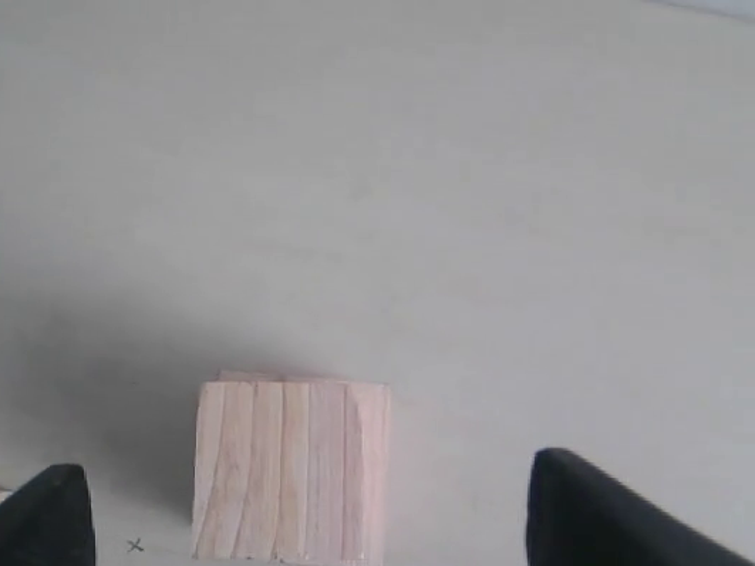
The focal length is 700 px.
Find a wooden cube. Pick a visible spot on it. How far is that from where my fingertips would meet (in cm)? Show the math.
Where the fingertips would meet: at (307, 511), depth ≈ 12.0 cm
Wooden cube: at (292, 451), depth ≈ 24.7 cm
Ahead = object depth - fingertip depth = 24.7 - 12.0 = 12.7 cm
Right of the fingertips ≈ -0.4 cm
Down from the fingertips ≈ 1.5 cm
Straight-line distance = √(ahead² + right² + down²) = √(12.7² + (-0.4)² + 1.5²) = 12.8 cm
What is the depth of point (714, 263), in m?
0.390
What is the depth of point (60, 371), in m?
0.399
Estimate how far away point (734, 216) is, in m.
0.394
